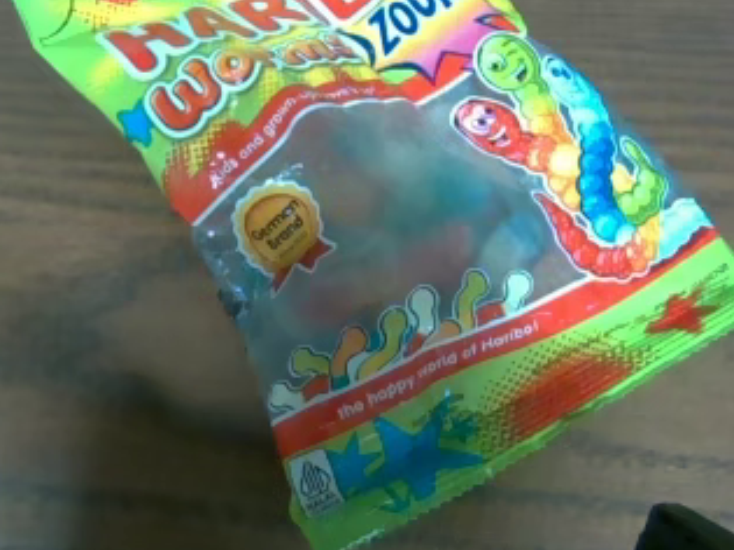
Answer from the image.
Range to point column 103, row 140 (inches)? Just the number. 8.7
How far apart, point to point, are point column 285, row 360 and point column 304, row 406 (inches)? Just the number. 0.5
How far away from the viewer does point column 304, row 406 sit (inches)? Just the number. 6.8
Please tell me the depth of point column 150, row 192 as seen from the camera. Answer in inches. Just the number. 8.5
